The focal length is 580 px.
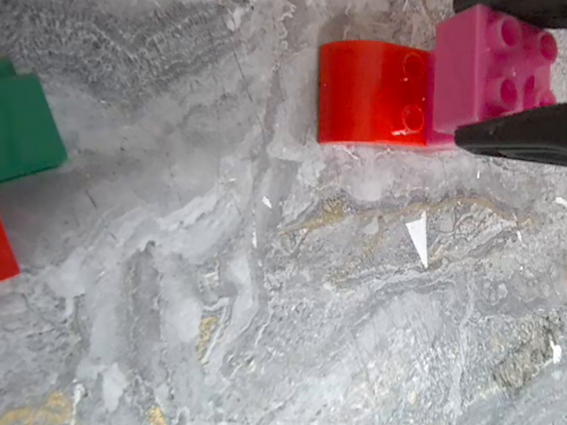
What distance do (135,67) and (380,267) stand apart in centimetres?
9.9

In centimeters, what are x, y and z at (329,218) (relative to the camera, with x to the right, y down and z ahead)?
(1.7, 0.2, 20.2)

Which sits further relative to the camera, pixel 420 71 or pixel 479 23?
pixel 420 71

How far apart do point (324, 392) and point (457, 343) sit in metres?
0.058

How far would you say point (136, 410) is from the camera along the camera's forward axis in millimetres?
182

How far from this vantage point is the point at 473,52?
15.4cm

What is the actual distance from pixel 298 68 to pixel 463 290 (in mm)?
103

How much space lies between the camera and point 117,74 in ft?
0.587

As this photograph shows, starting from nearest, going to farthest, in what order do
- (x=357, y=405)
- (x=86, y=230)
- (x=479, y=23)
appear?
(x=479, y=23) < (x=86, y=230) < (x=357, y=405)

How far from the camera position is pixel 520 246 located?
234 mm

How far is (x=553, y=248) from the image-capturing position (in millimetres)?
240

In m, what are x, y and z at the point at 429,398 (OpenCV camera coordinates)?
(0.057, 0.067, 0.218)

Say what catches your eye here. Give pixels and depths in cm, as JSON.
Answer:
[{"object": "small red curved brick", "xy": [371, 104], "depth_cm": 18.3}, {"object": "pink brick", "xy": [496, 73], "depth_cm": 15.5}]

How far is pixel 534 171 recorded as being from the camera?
0.774 feet

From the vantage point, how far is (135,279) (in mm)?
182

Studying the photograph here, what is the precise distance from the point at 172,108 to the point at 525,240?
0.489 feet

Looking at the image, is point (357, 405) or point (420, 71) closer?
point (420, 71)

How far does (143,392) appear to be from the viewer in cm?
18.3
